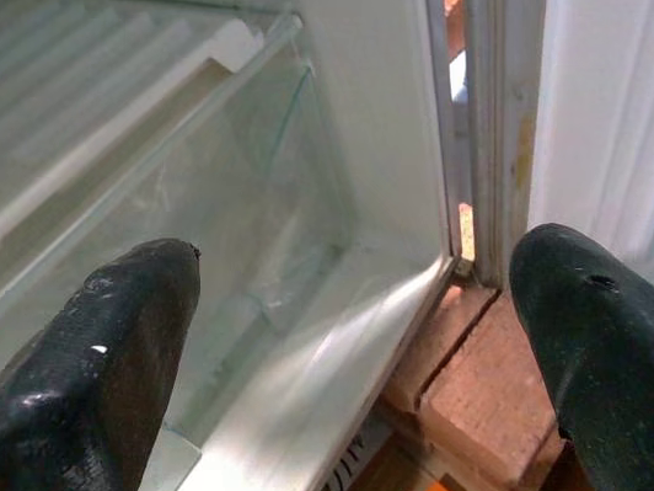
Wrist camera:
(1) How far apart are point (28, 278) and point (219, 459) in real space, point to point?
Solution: ~0.227 m
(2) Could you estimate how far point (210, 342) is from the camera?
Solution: ~0.380 m
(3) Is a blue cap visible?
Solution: No
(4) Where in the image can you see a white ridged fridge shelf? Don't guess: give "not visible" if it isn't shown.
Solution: (87, 84)
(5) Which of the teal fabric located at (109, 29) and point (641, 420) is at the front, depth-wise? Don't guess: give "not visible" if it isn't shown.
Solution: not visible
